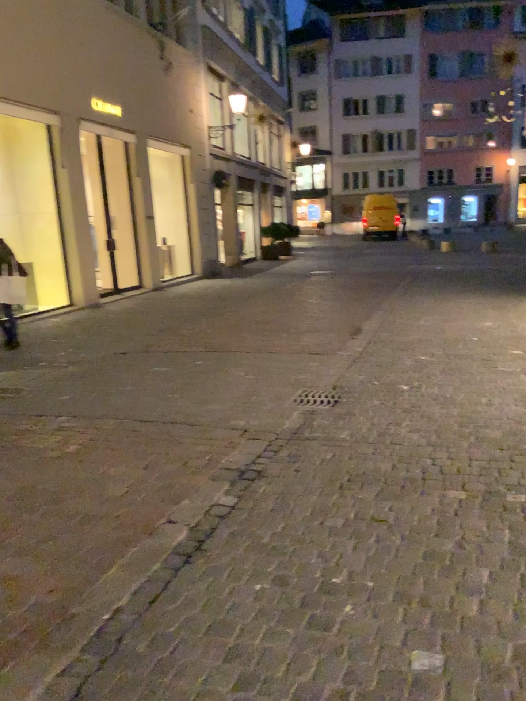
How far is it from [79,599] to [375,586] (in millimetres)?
1106

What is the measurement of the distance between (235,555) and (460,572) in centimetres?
89

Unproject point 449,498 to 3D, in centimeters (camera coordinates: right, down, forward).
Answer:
(89, 74, 276)

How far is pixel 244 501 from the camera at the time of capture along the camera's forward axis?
115 inches

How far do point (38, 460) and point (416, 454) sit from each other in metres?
2.27

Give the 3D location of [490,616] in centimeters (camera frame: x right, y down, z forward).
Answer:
(75, 90, 191)

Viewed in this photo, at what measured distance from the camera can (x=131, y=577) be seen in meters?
2.31

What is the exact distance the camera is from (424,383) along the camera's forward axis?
470 centimetres

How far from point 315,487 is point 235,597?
974 mm

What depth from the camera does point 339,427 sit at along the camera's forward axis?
3.90m

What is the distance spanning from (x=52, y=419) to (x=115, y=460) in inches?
42.7

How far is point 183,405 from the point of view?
15.0 feet

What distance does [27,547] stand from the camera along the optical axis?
8.43 feet

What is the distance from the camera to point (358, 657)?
177 cm

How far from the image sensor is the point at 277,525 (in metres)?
2.64

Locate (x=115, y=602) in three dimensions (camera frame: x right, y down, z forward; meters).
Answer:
(-0.55, 0.97, 2.16)

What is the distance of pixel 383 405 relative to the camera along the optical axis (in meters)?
4.27
